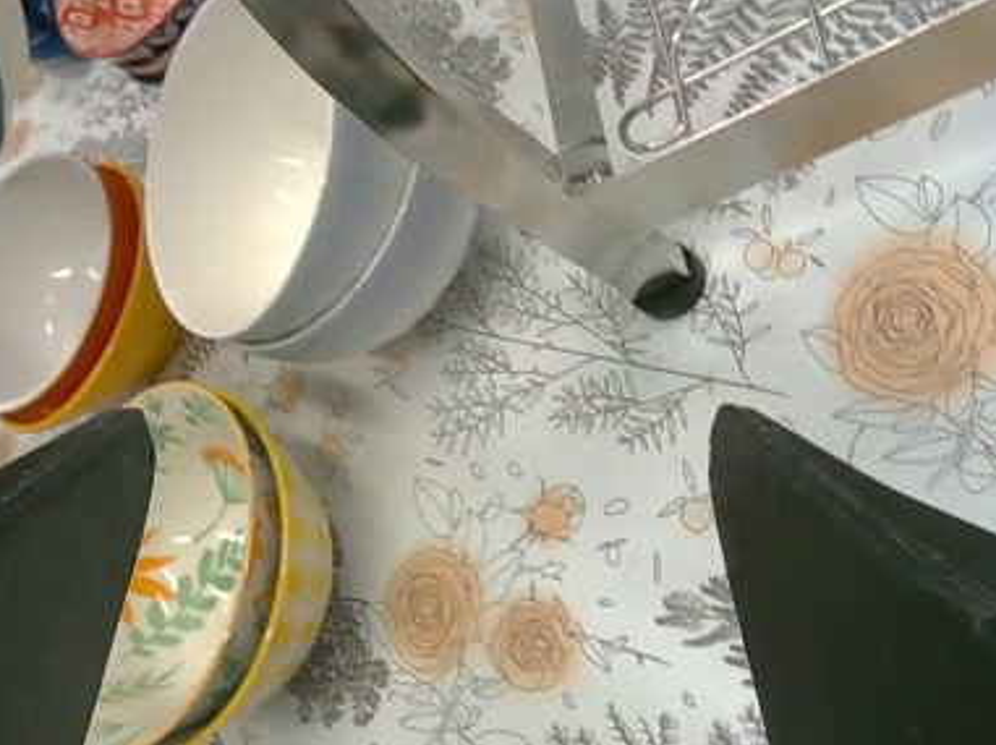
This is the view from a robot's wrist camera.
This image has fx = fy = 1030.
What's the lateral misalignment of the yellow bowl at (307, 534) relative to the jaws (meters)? Left 0.040 m.
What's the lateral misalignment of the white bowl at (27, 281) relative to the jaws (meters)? Left 0.194 m.
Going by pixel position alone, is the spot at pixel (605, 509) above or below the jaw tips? Below.
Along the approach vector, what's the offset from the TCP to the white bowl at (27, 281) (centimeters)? 23.6 cm.
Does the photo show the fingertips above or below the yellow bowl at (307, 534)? Above.
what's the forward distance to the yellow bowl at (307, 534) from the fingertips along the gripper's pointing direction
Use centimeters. 7.0 cm.
